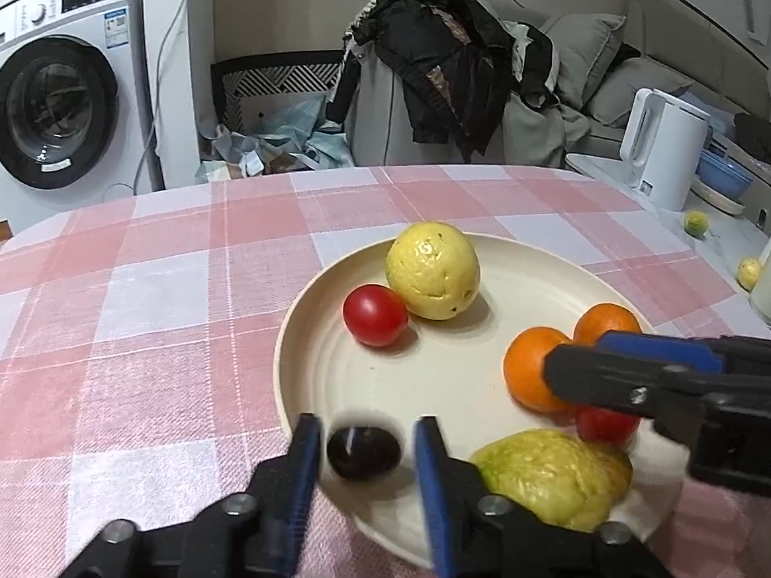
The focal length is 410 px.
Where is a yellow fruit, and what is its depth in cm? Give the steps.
Pixel: (431, 263)
Edges: (403, 231), (466, 308)
Size in the image = sqrt((466 - 403)**2 + (308 - 231)**2) = 99 px
True size ~ 4.8 cm
Distance from the camera = focal length * true size / size in the image = 410 * 4.8 / 99 = 19.9 cm
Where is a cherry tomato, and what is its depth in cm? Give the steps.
Pixel: (372, 311)
Edges: (351, 291), (397, 337)
Size in the image = sqrt((397 - 351)**2 + (337 - 291)**2) = 65 px
True size ~ 3.0 cm
Distance from the camera = focal length * true size / size in the image = 410 * 3.0 / 65 = 18.9 cm
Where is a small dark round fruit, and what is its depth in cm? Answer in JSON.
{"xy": [358, 451], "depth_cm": 11.2}
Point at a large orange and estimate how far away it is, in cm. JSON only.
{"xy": [523, 362], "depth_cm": 16.0}
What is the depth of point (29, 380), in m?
0.168
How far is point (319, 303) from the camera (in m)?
0.196
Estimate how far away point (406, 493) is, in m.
0.143
